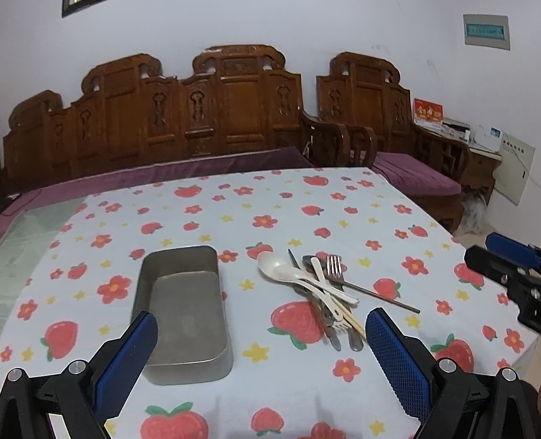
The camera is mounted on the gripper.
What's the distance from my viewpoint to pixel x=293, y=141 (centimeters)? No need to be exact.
Approximately 145 centimeters

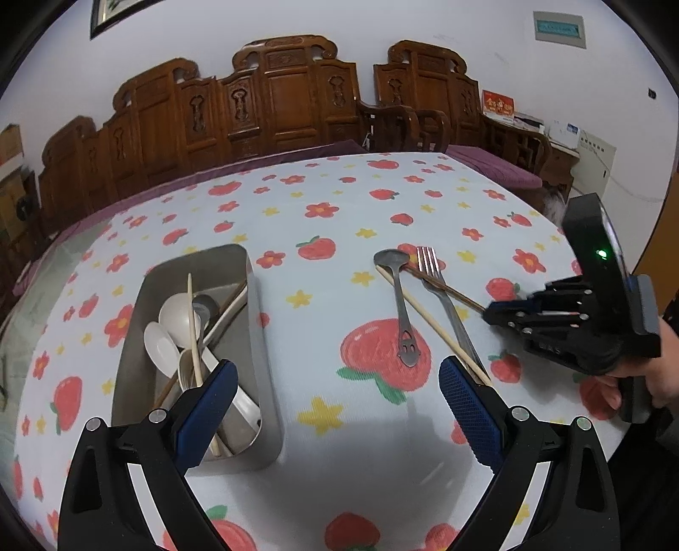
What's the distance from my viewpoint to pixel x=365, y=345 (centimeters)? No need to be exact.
Approximately 23 centimeters

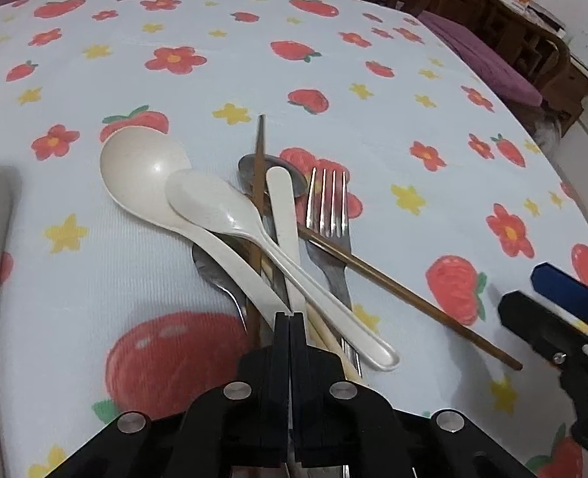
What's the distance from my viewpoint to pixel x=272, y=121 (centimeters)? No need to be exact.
Approximately 24 centimeters

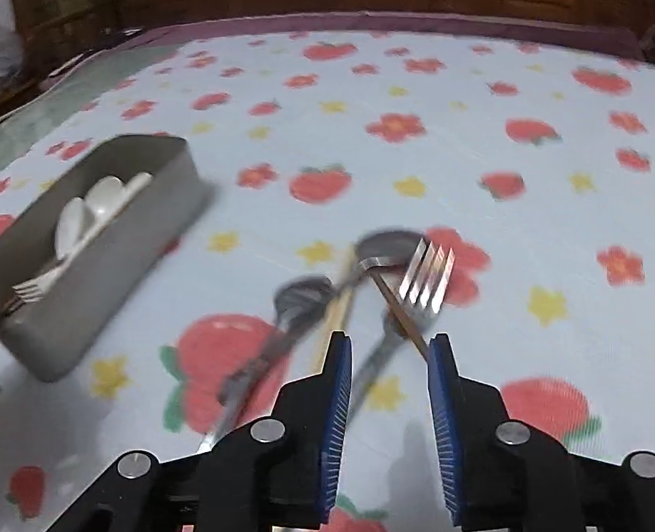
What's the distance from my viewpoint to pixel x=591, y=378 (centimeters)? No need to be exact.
Approximately 19 centimeters

